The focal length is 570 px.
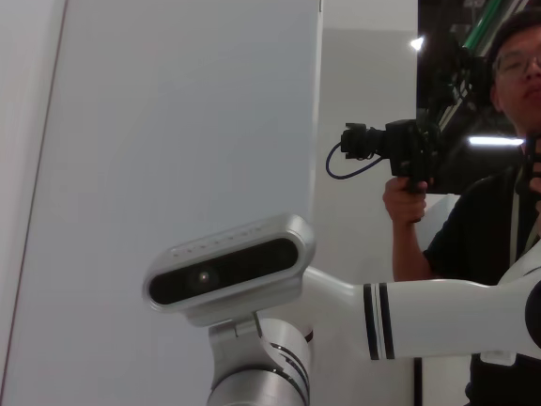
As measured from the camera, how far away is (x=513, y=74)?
3.440ft

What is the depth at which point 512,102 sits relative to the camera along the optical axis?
1.051 meters

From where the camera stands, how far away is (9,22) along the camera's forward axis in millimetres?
732

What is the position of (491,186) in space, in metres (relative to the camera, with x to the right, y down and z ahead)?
(0.417, -0.031, 1.086)

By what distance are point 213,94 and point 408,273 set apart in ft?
1.694

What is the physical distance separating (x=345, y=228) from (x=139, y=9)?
956 mm

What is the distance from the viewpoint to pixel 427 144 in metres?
0.935

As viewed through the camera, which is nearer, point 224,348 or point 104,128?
point 224,348

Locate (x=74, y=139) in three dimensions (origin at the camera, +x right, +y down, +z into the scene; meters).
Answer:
(-0.277, -0.090, 0.815)

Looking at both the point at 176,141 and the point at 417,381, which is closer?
the point at 176,141

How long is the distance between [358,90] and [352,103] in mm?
48

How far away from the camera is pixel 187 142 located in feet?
2.614

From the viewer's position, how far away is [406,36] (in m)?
1.850

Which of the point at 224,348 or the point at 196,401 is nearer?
the point at 224,348

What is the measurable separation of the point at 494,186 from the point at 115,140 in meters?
0.695

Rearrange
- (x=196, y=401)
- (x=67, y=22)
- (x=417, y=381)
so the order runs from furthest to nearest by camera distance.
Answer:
1. (x=417, y=381)
2. (x=67, y=22)
3. (x=196, y=401)

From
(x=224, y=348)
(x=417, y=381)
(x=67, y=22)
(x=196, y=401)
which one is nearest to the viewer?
(x=224, y=348)

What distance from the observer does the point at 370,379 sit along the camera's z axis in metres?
1.450

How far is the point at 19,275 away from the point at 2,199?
0.111 meters

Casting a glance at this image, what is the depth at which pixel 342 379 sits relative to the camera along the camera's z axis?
57.23 inches

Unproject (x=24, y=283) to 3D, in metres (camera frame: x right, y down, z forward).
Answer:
(-0.328, 0.108, 0.771)

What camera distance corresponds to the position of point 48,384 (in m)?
0.739

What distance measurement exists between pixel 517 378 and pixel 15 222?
82.1 centimetres
